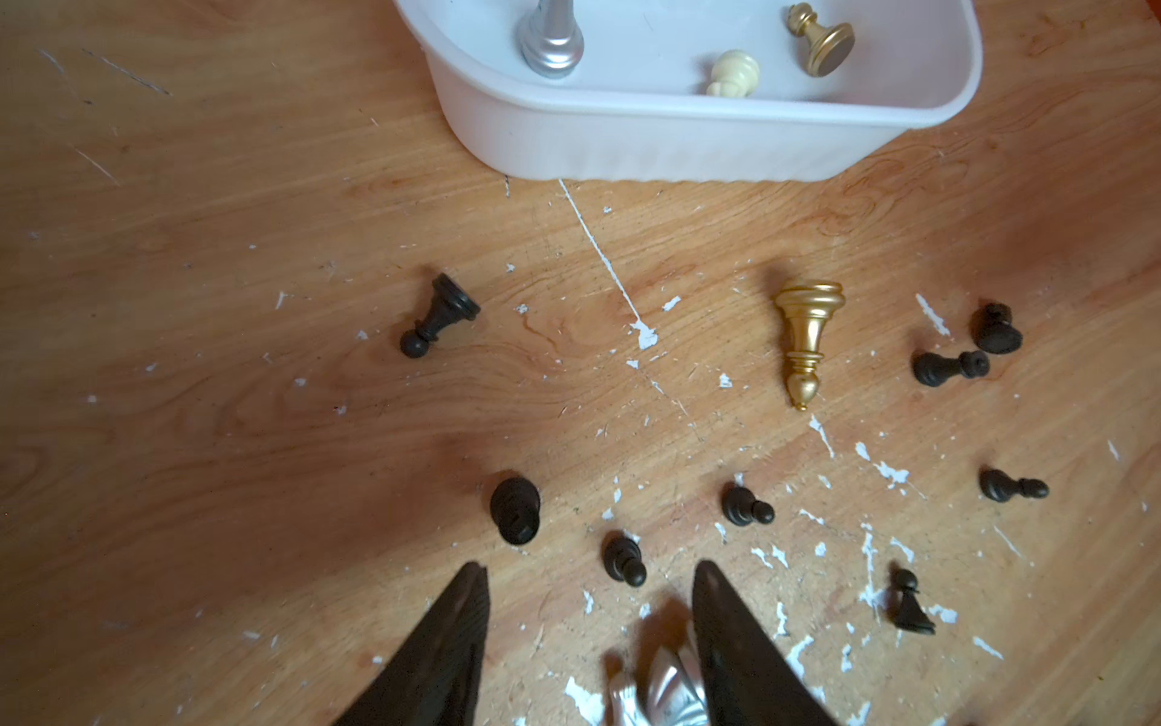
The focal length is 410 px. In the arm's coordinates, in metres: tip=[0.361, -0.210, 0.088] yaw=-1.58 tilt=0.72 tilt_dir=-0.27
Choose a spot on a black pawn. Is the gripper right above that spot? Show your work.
Black pawn: pixel (623, 560)
Spot straight below the gripper: (547, 526)
Error right in the image: about 0.027 m
Error up in the image: about -0.010 m
Image right, in the arm's axes = (cos(yaw), sin(yaw)) = (cos(-1.58), sin(-1.58)) = (-0.009, -1.000)
Image up, in the arm's axes = (-sin(yaw), cos(yaw)) = (1.000, -0.009)
Move = error right * image right + error up * image up = 0.027 * (-0.009, -1.000) + (-0.010) * (1.000, -0.009) = (-0.010, -0.027) m
Target = tip + move = (0.361, -0.210) + (-0.010, -0.027) = (0.351, -0.237) m
Length of the move = sqrt((-0.010)^2 + (-0.027)^2) = 0.029 m
Lined up (within 0.02 m)? 0.029 >= 0.02, so no
